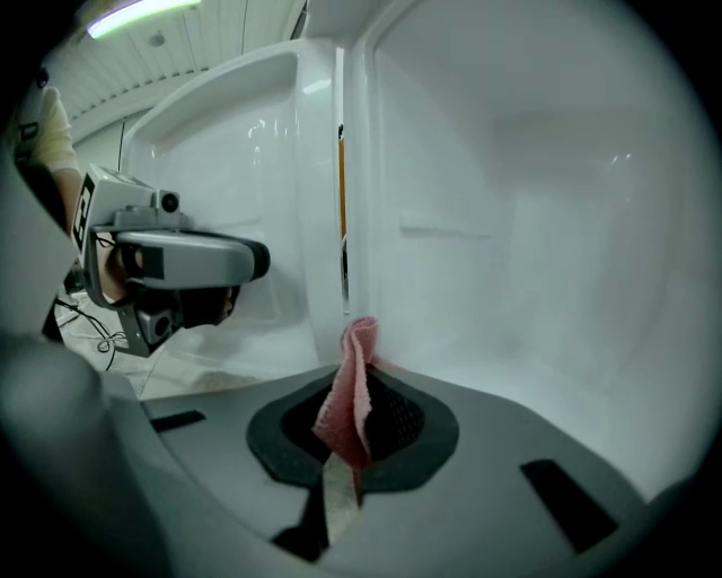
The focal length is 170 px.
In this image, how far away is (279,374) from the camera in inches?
7.30

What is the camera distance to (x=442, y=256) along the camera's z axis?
146mm

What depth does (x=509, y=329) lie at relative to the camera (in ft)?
0.551

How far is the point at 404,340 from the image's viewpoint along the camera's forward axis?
0.160m

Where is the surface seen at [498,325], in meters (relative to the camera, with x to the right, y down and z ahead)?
(0.174, 0.054, 0.181)

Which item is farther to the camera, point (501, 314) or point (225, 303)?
point (501, 314)

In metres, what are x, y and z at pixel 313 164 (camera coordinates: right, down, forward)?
(-0.035, -0.087, 0.106)

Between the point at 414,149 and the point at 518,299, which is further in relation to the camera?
the point at 518,299

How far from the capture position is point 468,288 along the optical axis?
174mm

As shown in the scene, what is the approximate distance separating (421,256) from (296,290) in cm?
12.9

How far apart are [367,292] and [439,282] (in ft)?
0.243

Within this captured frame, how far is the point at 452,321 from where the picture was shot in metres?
0.180

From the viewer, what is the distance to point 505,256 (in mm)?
162

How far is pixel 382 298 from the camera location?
135mm

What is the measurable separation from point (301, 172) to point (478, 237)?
0.585 ft

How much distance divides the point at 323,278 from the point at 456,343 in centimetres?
17.3

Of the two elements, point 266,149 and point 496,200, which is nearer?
point 266,149

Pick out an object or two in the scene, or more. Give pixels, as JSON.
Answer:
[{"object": "pink cloth", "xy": [348, 395]}]
